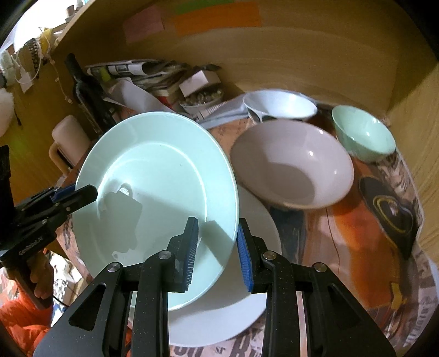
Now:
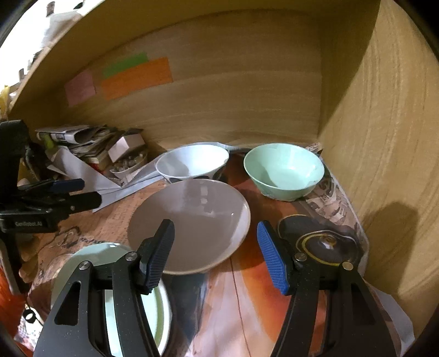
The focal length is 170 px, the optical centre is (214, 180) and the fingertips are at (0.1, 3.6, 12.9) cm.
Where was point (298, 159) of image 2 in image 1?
[372, 127]
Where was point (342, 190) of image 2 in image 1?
[406, 166]
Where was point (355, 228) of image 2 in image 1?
[413, 202]
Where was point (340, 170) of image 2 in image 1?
[407, 149]
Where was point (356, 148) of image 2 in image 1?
[424, 134]
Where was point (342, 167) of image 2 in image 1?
[409, 146]
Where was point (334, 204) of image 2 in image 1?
[396, 177]
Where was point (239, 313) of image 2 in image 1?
[336, 257]
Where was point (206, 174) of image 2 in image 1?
[300, 118]
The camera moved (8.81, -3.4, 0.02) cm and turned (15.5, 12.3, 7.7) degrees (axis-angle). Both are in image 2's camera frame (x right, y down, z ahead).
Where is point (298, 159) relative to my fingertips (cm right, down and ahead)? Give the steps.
Match in image 1: (372, 127)
Lens distortion: too large to triangulate
Depth by eye ≈ 31.0 cm
Right of the camera ≈ 16.9 cm
Down from the camera ≈ -4.4 cm
From the fingertips = (right, down, depth) - fingertips = (16.9, -4.4, 31.0) - (0.1, 3.6, 12.9) = (16.8, -8.0, 18.1) cm
If I closed now, would that point be between the fingertips? no
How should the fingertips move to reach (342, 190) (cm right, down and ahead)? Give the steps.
Match in image 1: (406, 166)
Lens distortion: too large to triangulate
Depth by eye ≈ 22.8 cm
Right of the camera ≈ 21.9 cm
Down from the camera ≈ 1.6 cm
From the fingertips = (right, down, depth) - fingertips = (21.9, 1.6, 22.8) - (0.1, 3.6, 12.9) = (21.8, -2.0, 9.9) cm
If I closed now, would that point be between the fingertips? no
